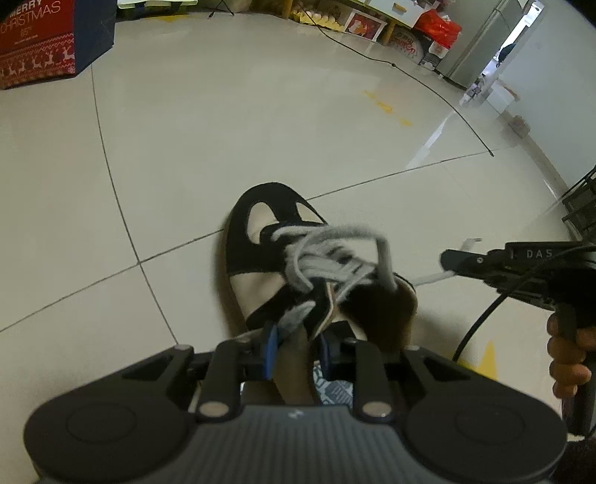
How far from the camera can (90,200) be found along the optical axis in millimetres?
231

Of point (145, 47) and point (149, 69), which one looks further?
point (145, 47)

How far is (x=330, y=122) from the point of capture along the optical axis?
1.432 feet

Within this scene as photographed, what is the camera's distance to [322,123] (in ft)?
1.397

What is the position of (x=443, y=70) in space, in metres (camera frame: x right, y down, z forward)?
(1.021, -1.317, 1.378)

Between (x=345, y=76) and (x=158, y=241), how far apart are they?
65.9cm

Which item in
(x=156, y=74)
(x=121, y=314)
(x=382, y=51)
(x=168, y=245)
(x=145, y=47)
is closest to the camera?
(x=121, y=314)

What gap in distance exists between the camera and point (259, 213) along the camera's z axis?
23.2 centimetres

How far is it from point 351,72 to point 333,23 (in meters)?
0.695

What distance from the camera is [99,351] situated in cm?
17.2

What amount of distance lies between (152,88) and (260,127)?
8.48 inches

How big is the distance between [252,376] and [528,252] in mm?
199

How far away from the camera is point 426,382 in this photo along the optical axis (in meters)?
0.068

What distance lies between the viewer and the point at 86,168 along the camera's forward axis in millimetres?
247

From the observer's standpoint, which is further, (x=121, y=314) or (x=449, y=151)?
(x=449, y=151)

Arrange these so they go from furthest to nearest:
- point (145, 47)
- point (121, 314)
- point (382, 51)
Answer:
point (382, 51), point (145, 47), point (121, 314)

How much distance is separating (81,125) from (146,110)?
0.336 feet

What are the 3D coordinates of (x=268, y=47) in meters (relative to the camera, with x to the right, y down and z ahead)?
(-0.071, -0.578, 0.588)

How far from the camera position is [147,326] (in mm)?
197

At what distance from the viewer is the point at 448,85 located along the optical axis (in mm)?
1237

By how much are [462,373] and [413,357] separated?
0.019 m

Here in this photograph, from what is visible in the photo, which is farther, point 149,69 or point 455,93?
point 455,93

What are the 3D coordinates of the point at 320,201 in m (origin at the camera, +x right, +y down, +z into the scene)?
(0.030, -0.071, 0.322)
